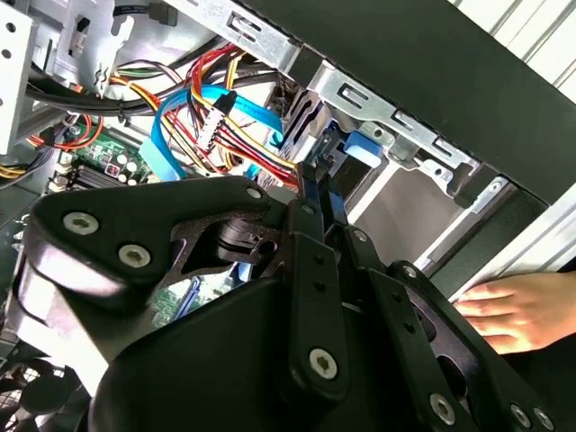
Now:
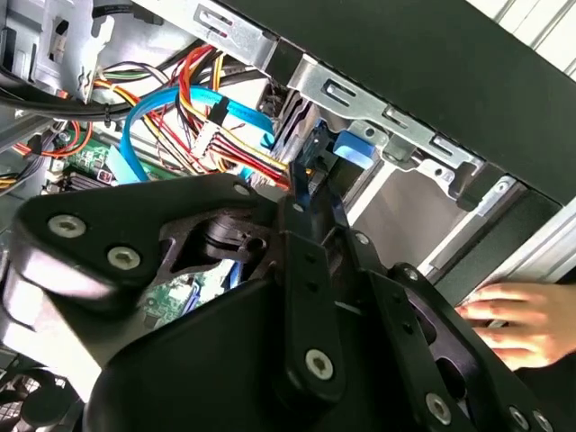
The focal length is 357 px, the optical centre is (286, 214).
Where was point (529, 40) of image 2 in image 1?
[521, 53]
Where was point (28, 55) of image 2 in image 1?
[43, 50]
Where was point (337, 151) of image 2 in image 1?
[347, 150]
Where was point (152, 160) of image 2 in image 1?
hidden
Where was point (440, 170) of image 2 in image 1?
[440, 170]
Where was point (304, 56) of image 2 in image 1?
[323, 61]
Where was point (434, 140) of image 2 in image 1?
[436, 142]
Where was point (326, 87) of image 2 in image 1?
[341, 90]
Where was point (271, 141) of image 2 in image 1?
[279, 140]
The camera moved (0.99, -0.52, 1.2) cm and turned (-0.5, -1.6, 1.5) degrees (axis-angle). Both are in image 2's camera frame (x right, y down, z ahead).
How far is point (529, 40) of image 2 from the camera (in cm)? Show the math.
In image 1: (521, 53)
Lens distortion: small
With the camera's turn undone = (521, 53) rotated by (0.5, 1.6, -1.5) degrees = (532, 40)
Parallax in x = 532 - 529 = 3 px, too small to triangulate
Depth ≈ 27.5 cm
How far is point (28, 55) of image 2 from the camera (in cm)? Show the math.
In image 1: (43, 50)
Lens distortion: small
With the camera's turn undone = (43, 50) rotated by (0.5, 1.6, -1.5) degrees = (52, 55)
Parallax in x = 52 - 28 = 24 px
Pixels from centre = 52 - 286 = -234 px
Depth = (focal length * move right - pixels from centre * move ahead) / parallax = (357 * 0.99 - (-234) * 1.2) / 24 = (353.43 - (-280.8)) / 24 = 634.23 / 24 = 26.4 cm
